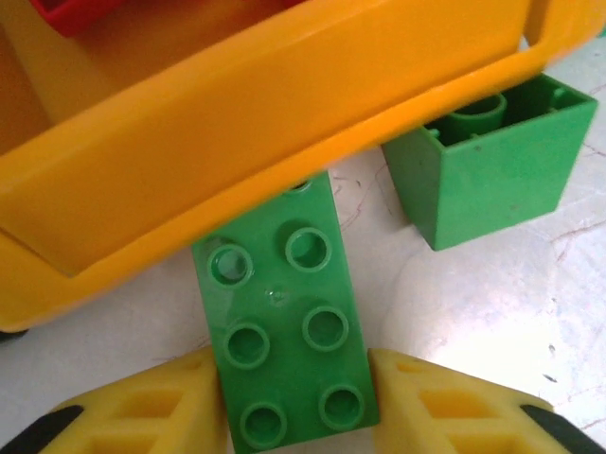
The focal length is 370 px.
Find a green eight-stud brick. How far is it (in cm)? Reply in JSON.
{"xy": [285, 323], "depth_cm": 7.7}
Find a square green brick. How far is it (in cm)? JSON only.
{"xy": [483, 161], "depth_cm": 7.2}
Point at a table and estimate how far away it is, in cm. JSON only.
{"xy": [492, 313], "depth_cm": 9.9}
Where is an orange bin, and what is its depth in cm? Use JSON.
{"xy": [238, 124], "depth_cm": 5.8}
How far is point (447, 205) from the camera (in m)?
0.08
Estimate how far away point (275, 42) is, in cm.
5.3
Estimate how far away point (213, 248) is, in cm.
7.6
